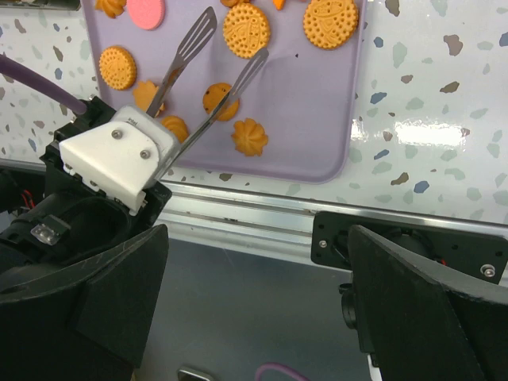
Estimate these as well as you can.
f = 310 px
With the lilac tray at (300, 97) as the goal, is the required motion of the pink cookie to the left or to the right in the image?
Answer: Right.
From the pink cookie, which vertical direction in the image leads to the lilac tray at (300, 97)? Say up or down.
Answer: Down.
Can you tell me whether moving the gripper 280 millimeters forward would bring its fingertips beyond the lilac tray at (300, 97)? (Y/N)
Answer: Y.
